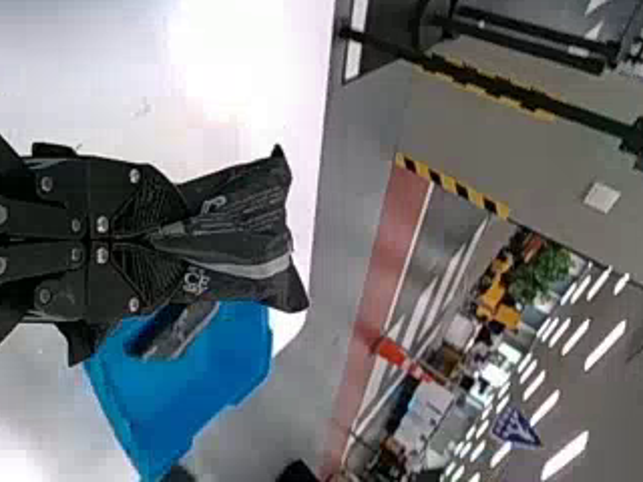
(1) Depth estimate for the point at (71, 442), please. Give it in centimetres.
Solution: It's about 51.9 centimetres away.
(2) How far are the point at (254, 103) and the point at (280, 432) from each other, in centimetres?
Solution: About 393.1 centimetres apart.
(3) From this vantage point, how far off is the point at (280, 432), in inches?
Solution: Maybe 154.3 inches.
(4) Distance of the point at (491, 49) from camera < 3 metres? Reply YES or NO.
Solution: YES
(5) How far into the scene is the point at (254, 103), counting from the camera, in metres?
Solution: Around 0.484 metres.
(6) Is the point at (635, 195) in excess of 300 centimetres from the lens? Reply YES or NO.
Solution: NO
